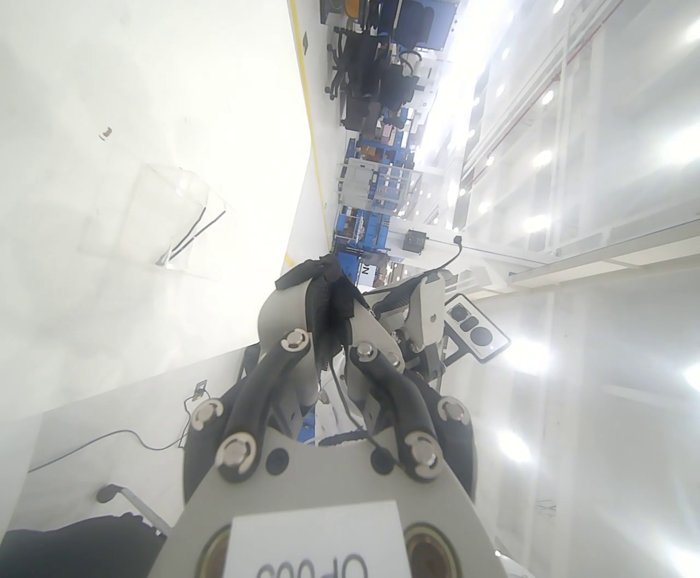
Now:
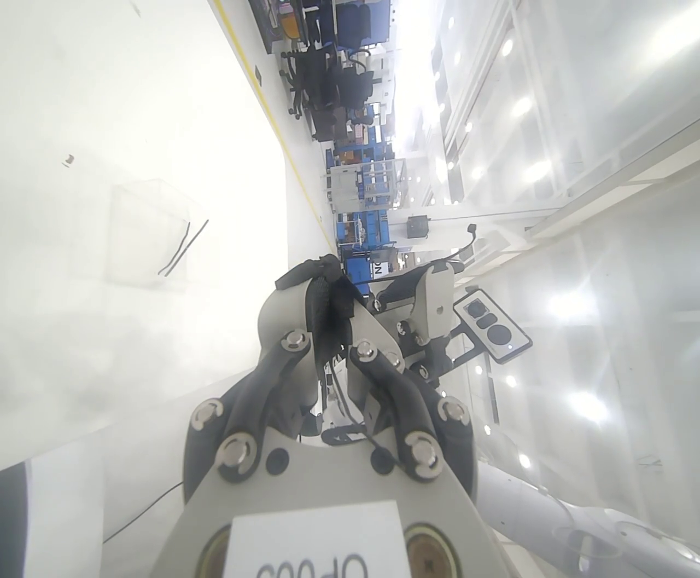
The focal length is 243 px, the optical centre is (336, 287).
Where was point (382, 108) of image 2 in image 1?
[416, 116]
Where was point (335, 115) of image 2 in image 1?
[369, 108]
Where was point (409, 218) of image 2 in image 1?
[409, 231]
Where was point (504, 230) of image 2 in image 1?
[490, 269]
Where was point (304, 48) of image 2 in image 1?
[359, 30]
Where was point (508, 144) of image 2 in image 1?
[520, 190]
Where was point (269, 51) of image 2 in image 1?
[323, 21]
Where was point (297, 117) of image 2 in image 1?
[332, 97]
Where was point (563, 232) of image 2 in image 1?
[541, 286]
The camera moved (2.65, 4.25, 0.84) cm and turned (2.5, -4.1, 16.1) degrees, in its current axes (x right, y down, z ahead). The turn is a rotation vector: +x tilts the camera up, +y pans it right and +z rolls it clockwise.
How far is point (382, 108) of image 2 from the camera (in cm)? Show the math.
Same point in image 1: (416, 116)
Lens distortion: small
Without the rotation = (416, 116) rotated by (-2.5, 4.1, -16.1) degrees = (384, 111)
Disparity in y = 111 − 108 = 3 px, too small to triangulate
Estimated depth ≈ 433.8 cm
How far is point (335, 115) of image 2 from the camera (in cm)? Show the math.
Same point in image 1: (369, 108)
Lens distortion: small
Without the rotation = (369, 108) rotated by (-2.5, 4.1, -16.1) degrees = (337, 119)
Disparity in y = 119 − 115 = 4 px, too small to triangulate
Estimated depth ≈ 362.4 cm
